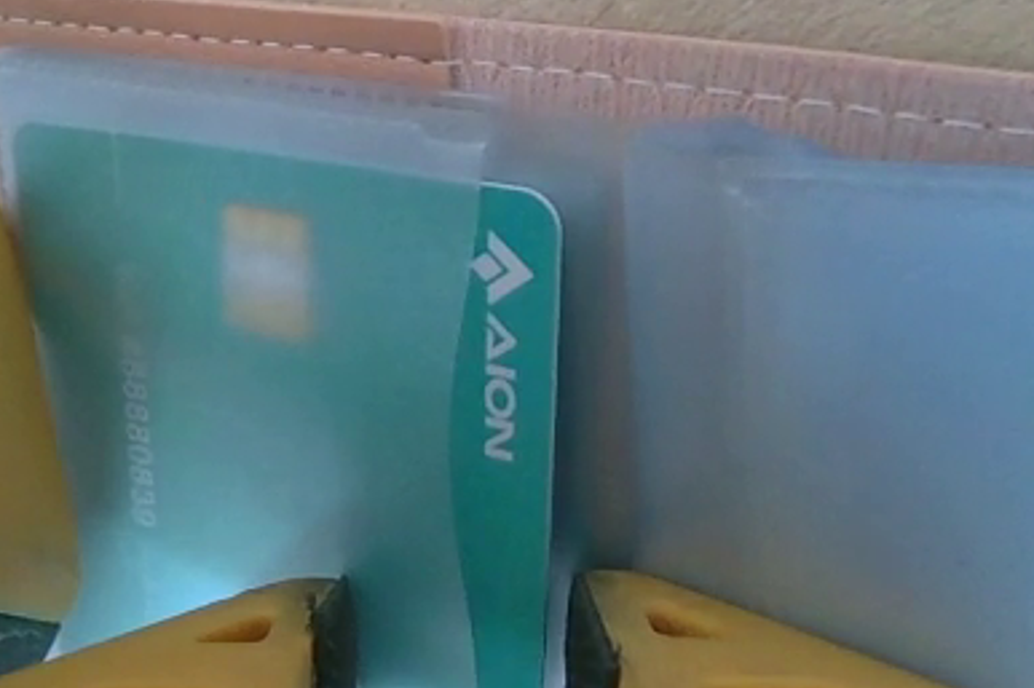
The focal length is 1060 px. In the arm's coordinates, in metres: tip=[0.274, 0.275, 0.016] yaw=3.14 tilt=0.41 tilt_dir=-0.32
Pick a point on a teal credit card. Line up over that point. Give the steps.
Teal credit card: pixel (504, 381)
Spot straight below the gripper: (465, 620)
Error right in the image: about 0.005 m
Error up in the image: about 0.027 m
Image right, in the arm's axes = (cos(yaw), sin(yaw)) = (cos(3.14), sin(3.14)) = (-1.000, 0.002)
Image up, in the arm's axes = (-sin(yaw), cos(yaw)) = (-0.002, -1.000)
Move = error right * image right + error up * image up = 0.005 * (-1.000, 0.002) + 0.027 * (-0.002, -1.000) = (-0.005, -0.027) m
Target = tip + move = (0.274, 0.275) + (-0.005, -0.027) = (0.269, 0.248) m
Distance to move = sqrt((-0.005)^2 + (-0.027)^2) = 0.027 m
Lined up before moving (within 0.02 m)? 0.027 >= 0.02, so no
